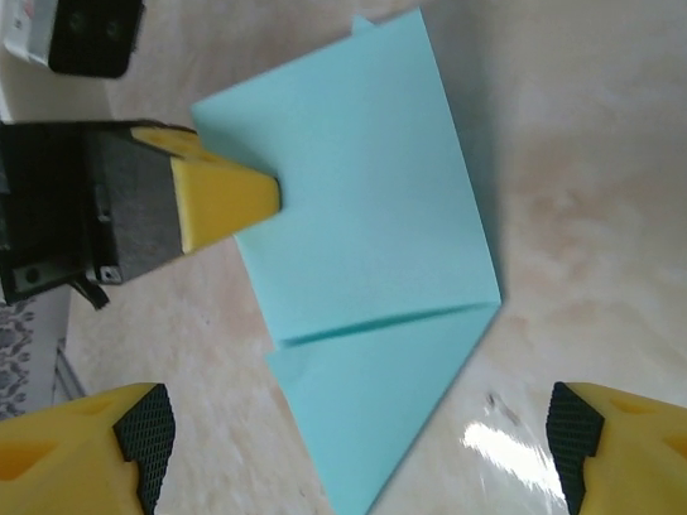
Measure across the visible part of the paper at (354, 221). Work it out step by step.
Physical size ≈ 14.5 cm
Edge pixels: (304, 57), (419, 428)
Size in the image = sqrt((419 - 304)^2 + (428 - 57)^2) = 388 px
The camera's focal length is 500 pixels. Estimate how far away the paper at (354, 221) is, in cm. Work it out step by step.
Distance = focal length * physical size / size in the image = 500 * 14.5 / 388 = 18.7 cm
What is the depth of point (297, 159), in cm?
18.6
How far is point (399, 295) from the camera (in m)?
0.182
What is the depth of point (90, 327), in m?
0.584
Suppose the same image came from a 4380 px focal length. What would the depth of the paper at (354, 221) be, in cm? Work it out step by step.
Distance = focal length * physical size / size in the image = 4380 * 14.5 / 388 = 163.7 cm
